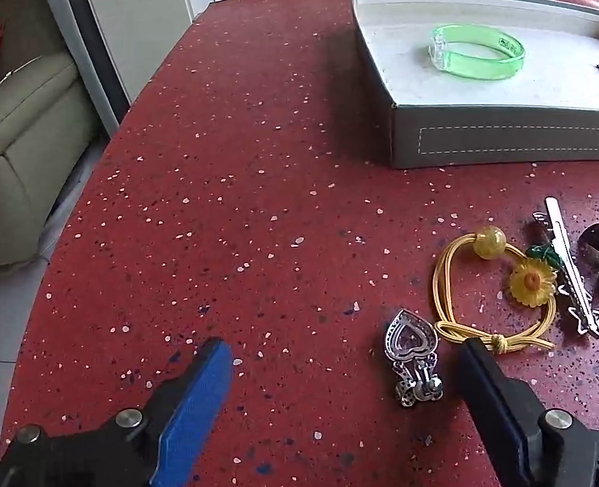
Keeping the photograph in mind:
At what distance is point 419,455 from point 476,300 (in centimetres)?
6.2

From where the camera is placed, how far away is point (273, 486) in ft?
0.34

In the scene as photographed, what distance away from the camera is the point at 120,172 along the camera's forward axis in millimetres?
226

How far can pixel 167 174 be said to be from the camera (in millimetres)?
214

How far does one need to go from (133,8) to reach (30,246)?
26.38 inches

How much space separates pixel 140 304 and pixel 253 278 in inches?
2.17

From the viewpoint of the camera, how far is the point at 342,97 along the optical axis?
230 millimetres

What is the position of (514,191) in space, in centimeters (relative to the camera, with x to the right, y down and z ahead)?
(10.3, -2.6, 15.9)

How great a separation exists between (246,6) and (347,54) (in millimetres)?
231

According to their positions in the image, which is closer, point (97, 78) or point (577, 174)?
point (577, 174)

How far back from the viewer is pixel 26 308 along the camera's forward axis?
0.88 m

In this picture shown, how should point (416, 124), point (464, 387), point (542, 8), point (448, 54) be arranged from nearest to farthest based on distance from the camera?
point (464, 387) → point (416, 124) → point (448, 54) → point (542, 8)

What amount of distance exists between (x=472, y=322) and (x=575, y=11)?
36.6 centimetres

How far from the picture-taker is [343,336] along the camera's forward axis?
133mm

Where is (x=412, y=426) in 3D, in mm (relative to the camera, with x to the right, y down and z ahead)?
(35, 60, 108)

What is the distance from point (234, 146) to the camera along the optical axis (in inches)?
8.53

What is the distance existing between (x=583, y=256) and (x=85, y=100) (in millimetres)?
1240

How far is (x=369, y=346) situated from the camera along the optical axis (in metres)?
0.13

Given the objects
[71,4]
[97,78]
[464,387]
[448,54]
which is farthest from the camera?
[97,78]

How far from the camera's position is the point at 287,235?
6.58 inches

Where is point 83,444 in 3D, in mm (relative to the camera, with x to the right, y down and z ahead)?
(-51, 45, 67)

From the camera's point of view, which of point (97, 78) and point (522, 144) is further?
point (97, 78)

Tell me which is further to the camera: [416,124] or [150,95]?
[150,95]
